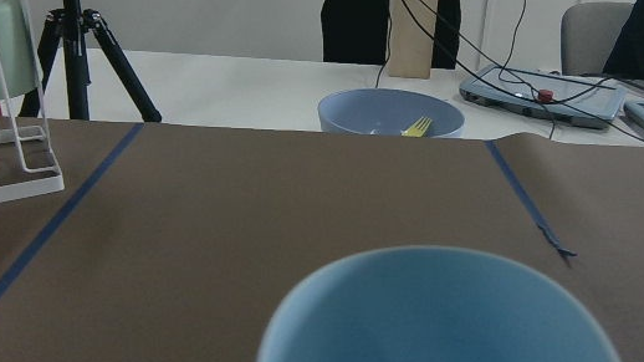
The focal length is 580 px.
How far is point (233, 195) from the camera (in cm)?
51.0
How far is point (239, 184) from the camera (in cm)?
53.0
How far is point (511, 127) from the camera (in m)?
1.008
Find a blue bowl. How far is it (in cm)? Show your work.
Position in the image: (359, 110)
Edge pixels: (318, 109), (461, 114)
Size in pixels = sqrt((461 - 318)**2 + (114 - 109)**2) = 143 px
Real size ~ 19.3 cm
Depth = focal length * real size / size in pixels = 580 * 19.3 / 143 = 78.3 cm
